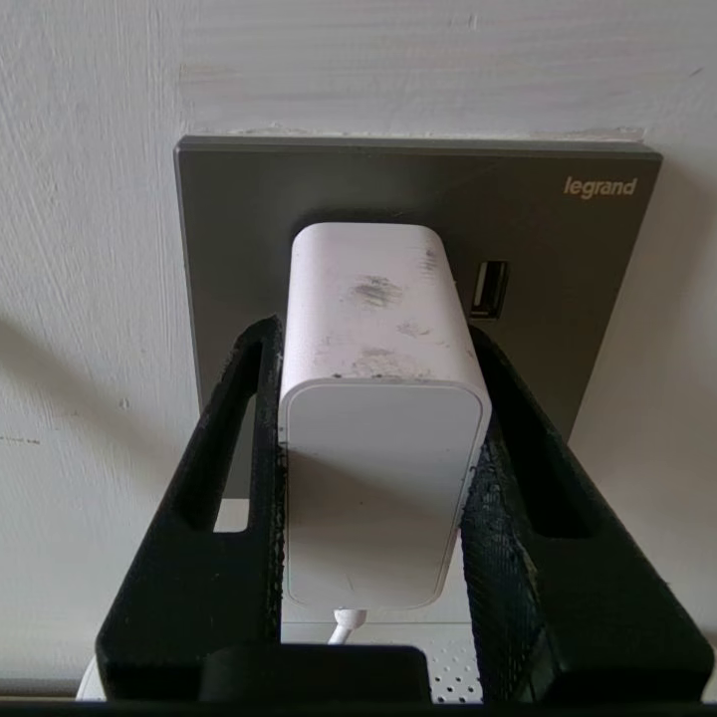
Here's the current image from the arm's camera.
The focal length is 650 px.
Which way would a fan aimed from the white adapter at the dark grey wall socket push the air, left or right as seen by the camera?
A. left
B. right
A. left
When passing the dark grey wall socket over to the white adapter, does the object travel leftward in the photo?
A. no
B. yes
A. no
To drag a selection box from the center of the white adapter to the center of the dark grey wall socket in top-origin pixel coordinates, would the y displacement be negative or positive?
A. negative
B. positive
A. negative
